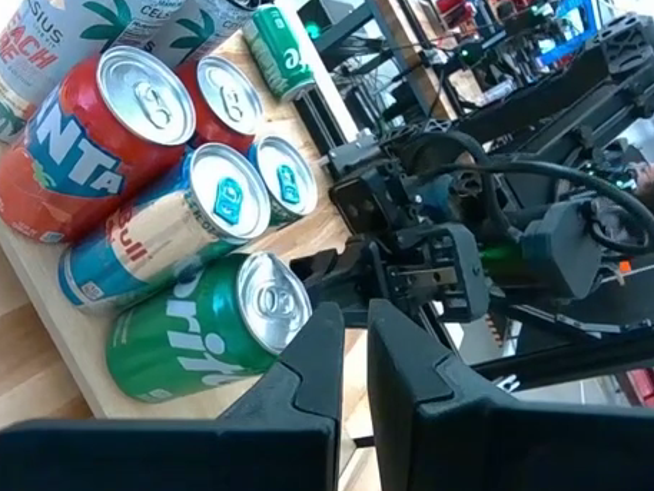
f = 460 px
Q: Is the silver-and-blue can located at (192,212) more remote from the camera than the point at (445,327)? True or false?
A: false
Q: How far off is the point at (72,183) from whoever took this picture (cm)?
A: 21.9 cm
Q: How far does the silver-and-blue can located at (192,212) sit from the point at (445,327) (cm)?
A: 68.2 cm
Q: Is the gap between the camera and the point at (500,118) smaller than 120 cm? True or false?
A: true
